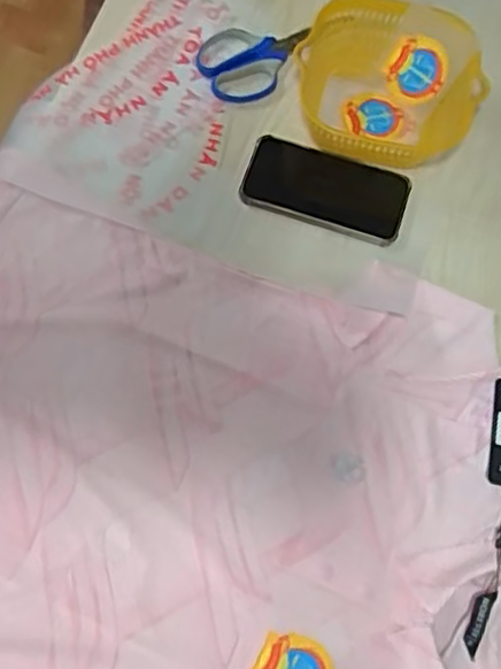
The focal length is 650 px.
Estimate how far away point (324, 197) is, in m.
0.656
